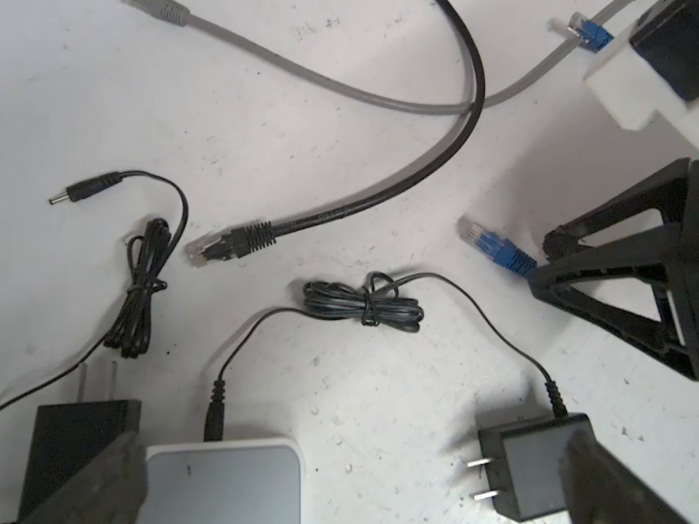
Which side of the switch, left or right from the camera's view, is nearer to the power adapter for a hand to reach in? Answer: Right.
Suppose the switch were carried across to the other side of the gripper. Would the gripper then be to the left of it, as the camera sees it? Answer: Yes.
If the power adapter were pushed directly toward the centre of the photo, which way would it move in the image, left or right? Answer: Left.
